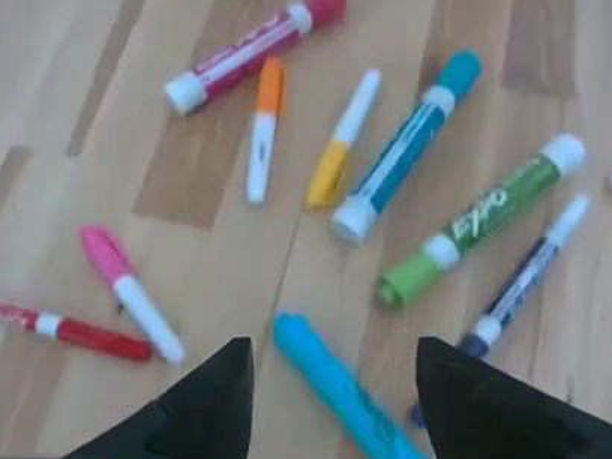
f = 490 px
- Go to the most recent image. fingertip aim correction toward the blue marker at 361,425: right: 0.8 inches, then down: 2.9 inches
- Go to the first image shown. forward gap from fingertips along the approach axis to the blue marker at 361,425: 2.6 inches
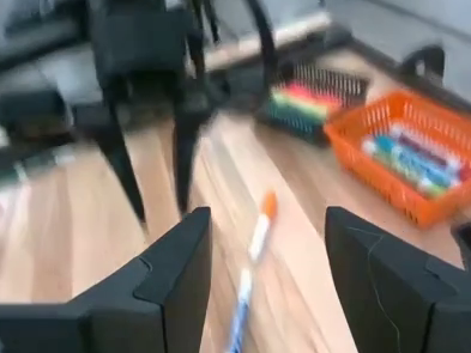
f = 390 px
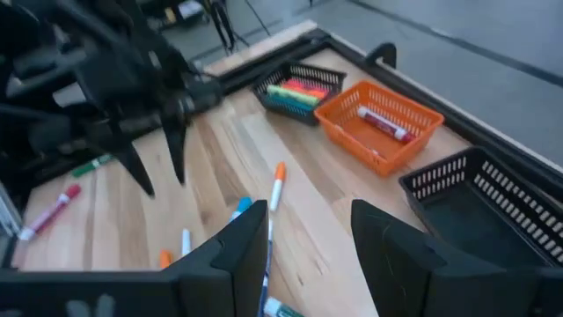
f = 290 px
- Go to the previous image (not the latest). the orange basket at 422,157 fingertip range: 14.2 inches
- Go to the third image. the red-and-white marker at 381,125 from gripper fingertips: 15.2 inches
